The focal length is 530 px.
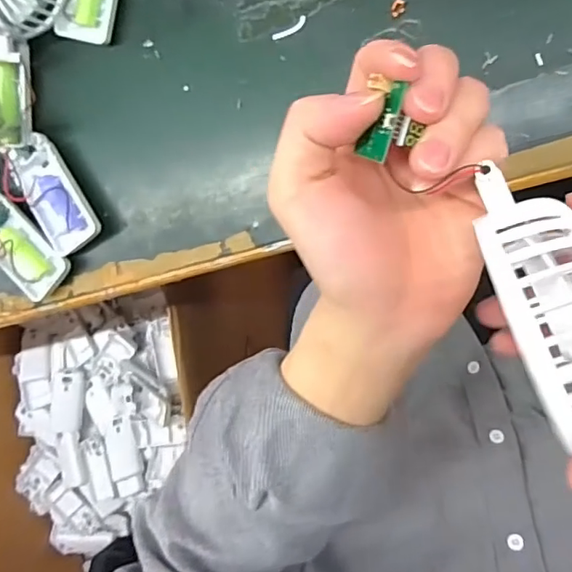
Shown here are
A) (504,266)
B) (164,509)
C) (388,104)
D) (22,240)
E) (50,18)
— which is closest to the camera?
(504,266)

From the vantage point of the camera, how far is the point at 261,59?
0.39 metres

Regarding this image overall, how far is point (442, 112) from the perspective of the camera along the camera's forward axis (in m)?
0.17

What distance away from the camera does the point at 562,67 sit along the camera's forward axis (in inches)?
12.74

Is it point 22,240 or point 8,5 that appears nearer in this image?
point 8,5

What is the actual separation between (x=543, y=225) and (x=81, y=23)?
0.39 m

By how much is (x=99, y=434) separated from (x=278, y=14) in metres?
0.69

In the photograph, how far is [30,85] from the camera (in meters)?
0.44

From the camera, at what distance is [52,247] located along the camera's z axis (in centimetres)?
45.2

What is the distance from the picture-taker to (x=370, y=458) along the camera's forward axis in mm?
258

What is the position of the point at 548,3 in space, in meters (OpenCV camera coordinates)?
(0.179, -0.194, 0.319)

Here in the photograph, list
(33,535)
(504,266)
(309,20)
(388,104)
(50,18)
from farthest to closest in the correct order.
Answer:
(33,535)
(50,18)
(309,20)
(388,104)
(504,266)

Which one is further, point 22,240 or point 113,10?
point 22,240

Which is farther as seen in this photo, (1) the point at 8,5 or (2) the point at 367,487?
(1) the point at 8,5

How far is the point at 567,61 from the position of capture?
0.32m

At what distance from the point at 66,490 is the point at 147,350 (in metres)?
0.25

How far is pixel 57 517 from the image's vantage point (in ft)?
3.03

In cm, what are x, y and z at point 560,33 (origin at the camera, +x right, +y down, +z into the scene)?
(18.8, -17.3, 32.0)

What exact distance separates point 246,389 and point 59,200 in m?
0.25

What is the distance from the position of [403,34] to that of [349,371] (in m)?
0.26

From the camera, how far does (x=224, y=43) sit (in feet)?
1.28

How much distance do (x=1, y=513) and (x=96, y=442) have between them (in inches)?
6.70

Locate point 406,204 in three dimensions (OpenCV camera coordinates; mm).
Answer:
(51, -35, 213)
